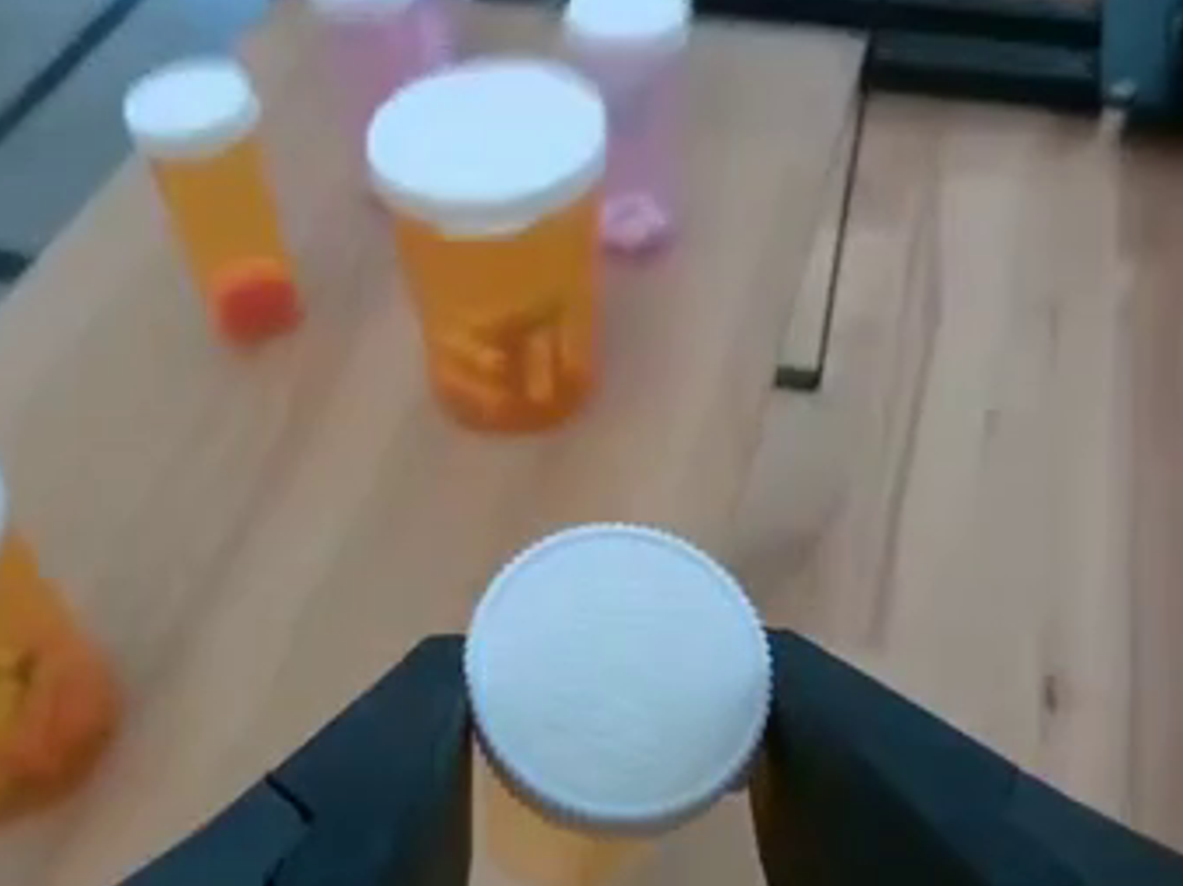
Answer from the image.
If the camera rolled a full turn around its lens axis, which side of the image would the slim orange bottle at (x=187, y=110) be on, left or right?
left

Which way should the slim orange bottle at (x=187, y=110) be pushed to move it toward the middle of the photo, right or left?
right

